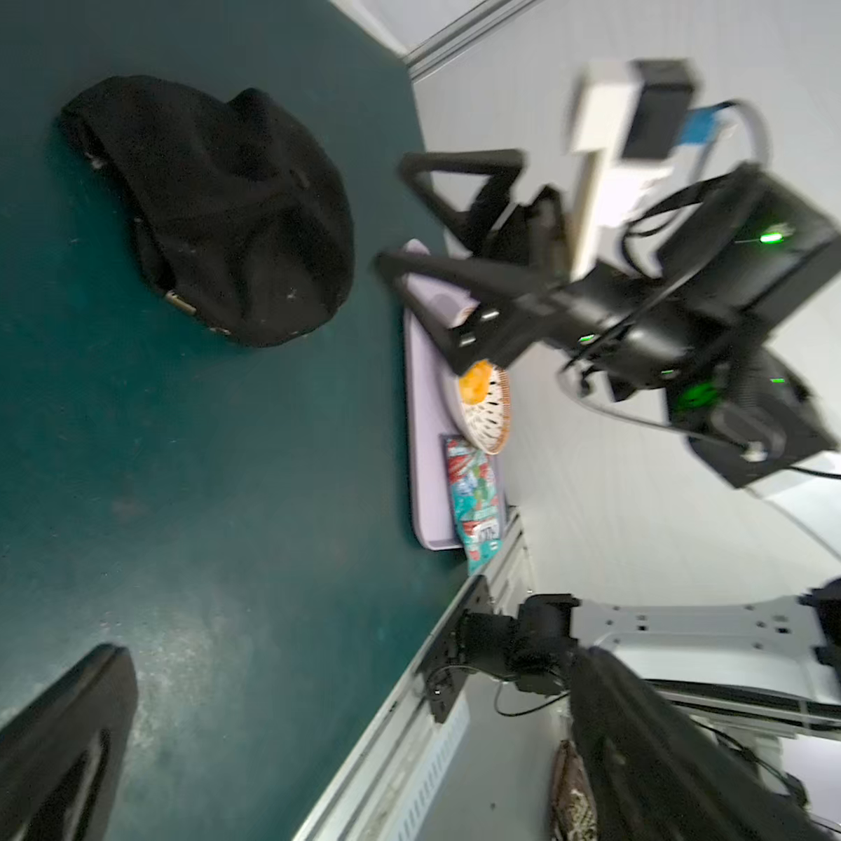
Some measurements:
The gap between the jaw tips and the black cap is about 26.8 centimetres.
